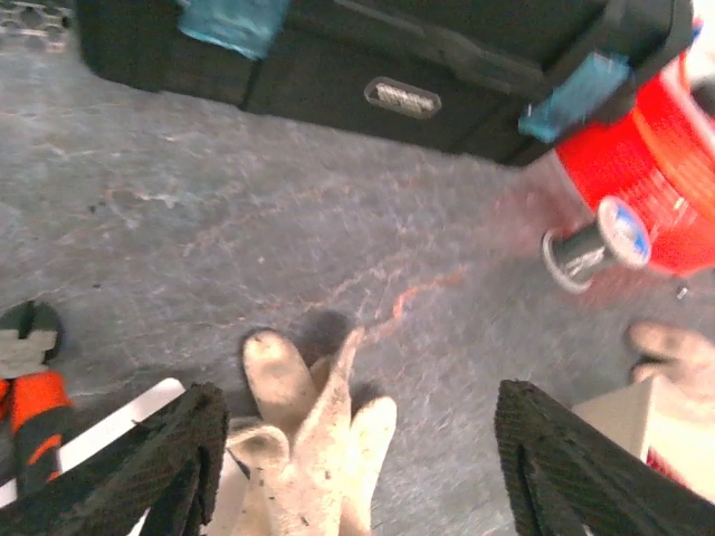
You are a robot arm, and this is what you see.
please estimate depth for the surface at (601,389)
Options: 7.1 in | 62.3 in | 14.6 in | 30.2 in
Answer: 14.6 in
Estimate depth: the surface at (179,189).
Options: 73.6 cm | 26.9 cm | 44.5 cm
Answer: 26.9 cm
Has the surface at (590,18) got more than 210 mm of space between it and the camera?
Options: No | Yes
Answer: Yes
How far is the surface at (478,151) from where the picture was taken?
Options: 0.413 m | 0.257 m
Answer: 0.413 m
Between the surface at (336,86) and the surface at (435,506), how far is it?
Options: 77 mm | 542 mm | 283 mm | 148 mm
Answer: 283 mm
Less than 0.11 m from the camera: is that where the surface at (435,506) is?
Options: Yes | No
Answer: No
